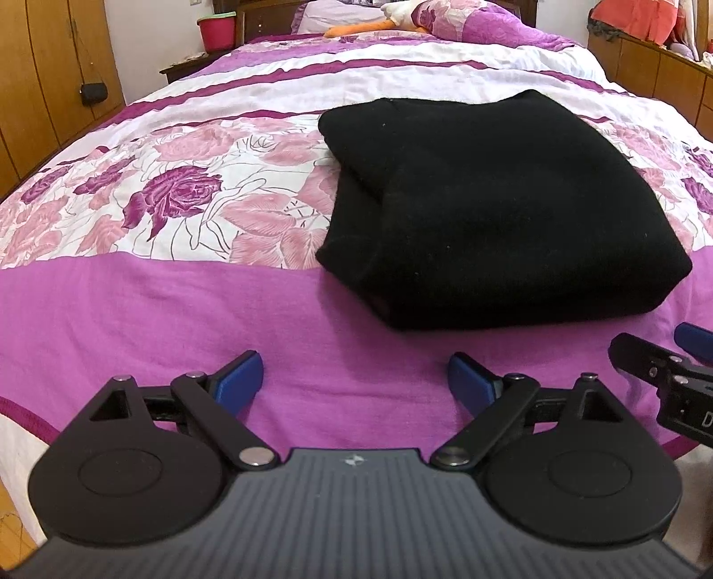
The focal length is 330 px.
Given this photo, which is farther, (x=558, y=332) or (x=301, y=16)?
(x=301, y=16)

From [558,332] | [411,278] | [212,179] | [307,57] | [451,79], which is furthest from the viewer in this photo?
[307,57]

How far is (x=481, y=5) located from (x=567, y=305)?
4.103ft

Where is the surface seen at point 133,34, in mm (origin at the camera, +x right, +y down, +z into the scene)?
(-1636, -1798, 1509)

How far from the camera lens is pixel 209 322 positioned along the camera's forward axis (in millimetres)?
157

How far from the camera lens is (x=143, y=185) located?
0.246m

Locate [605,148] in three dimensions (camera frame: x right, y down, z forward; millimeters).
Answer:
(163, -86, 160)

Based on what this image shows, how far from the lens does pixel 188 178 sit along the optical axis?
0.807ft

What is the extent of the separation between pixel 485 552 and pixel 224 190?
0.832 feet

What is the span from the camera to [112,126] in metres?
0.549

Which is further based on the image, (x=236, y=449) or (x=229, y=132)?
(x=229, y=132)

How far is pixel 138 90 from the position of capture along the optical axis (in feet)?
6.057

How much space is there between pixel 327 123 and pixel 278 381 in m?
0.180

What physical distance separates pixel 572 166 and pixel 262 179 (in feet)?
0.710

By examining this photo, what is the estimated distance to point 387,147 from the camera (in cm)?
18.1

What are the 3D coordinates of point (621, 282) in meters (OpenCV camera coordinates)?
(0.131, 0.002, 0.125)

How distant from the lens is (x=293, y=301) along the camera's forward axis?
0.543 feet

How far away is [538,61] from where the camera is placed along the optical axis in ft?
2.063

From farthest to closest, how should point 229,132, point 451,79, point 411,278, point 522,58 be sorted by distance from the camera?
point 522,58 → point 451,79 → point 229,132 → point 411,278

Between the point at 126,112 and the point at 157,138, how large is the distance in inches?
20.41

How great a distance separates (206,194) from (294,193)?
69mm

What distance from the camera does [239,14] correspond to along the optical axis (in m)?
1.490
